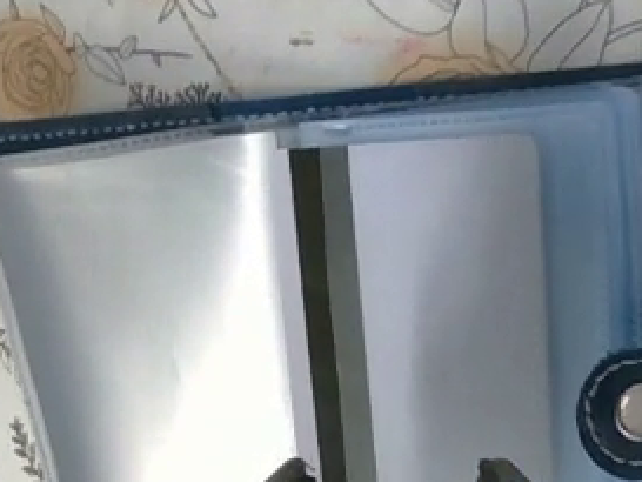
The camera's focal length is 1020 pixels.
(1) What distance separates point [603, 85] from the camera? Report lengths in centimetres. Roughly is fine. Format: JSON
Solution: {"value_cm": 17}
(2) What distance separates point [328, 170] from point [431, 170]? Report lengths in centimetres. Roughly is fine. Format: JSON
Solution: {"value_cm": 2}
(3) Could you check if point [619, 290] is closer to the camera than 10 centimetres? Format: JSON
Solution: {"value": false}
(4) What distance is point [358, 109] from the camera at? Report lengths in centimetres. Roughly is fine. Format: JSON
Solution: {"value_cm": 20}
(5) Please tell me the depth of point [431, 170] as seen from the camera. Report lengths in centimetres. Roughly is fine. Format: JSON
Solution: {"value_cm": 19}
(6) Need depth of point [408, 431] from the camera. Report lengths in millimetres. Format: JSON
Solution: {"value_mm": 194}
